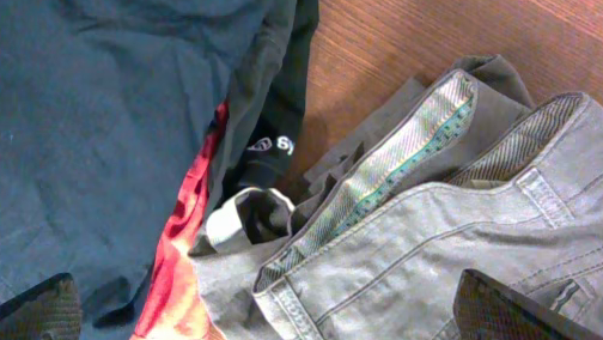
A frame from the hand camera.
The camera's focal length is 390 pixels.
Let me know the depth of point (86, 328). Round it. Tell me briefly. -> The camera sees point (86, 328) at a depth of 0.24 m.
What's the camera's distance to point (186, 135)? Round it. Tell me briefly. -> The range from the camera to point (186, 135) is 0.23 m.
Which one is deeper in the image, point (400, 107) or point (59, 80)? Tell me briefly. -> Ranking point (59, 80) and point (400, 107) by depth, the farther comes out as point (400, 107).
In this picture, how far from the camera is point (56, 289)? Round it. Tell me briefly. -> Point (56, 289) lies at roughly 0.08 m from the camera.
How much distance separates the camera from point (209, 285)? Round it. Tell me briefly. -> Seen from the camera, point (209, 285) lies at a depth of 0.25 m.
